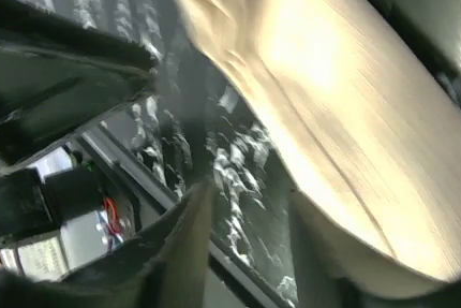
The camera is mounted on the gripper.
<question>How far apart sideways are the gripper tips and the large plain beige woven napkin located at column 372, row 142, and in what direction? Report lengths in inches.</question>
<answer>right: 2.0 in</answer>
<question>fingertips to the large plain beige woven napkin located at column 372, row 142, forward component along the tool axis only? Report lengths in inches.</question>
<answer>1.1 in</answer>
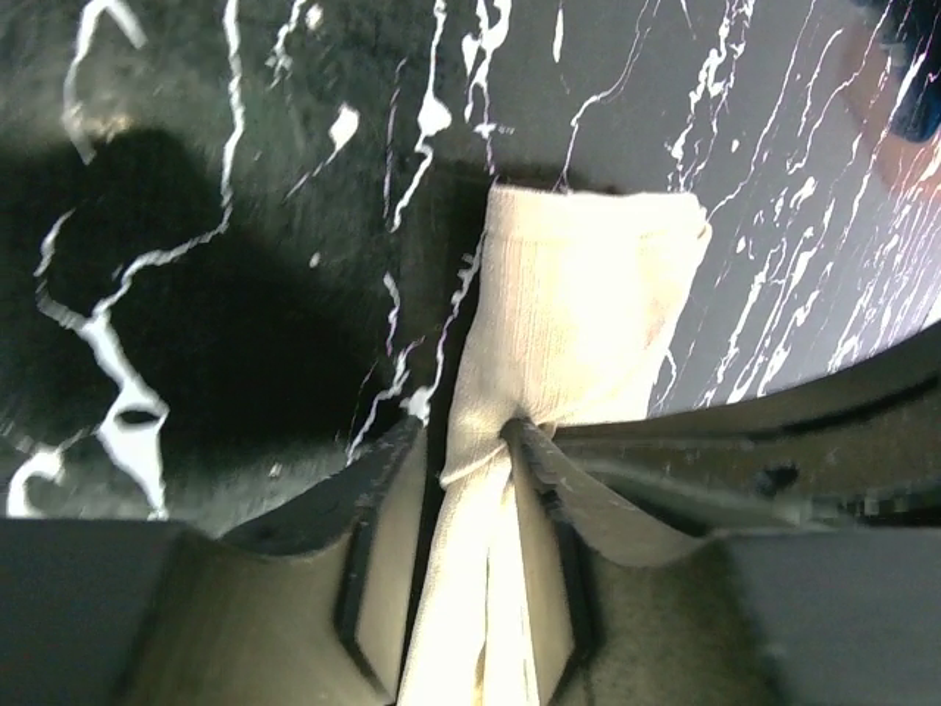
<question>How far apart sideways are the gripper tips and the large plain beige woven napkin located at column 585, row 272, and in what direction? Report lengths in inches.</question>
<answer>right: 1.2 in</answer>
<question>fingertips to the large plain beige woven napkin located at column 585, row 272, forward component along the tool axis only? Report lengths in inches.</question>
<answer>1.0 in</answer>
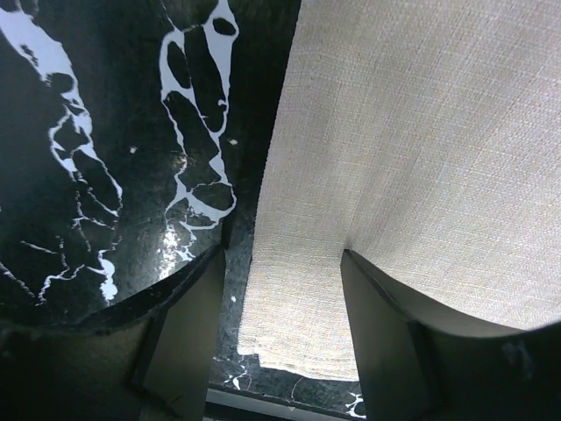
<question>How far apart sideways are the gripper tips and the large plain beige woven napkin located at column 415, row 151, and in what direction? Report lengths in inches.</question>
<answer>right: 2.0 in</answer>
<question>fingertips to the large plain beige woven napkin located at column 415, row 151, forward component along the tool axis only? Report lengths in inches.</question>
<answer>0.6 in</answer>
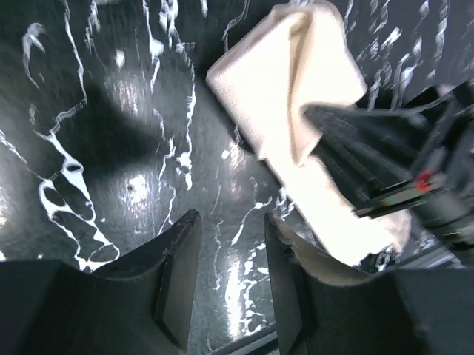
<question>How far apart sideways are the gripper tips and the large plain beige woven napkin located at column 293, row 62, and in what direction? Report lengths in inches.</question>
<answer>right: 1.5 in</answer>
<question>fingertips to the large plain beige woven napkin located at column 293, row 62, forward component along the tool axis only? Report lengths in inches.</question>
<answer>3.9 in</answer>
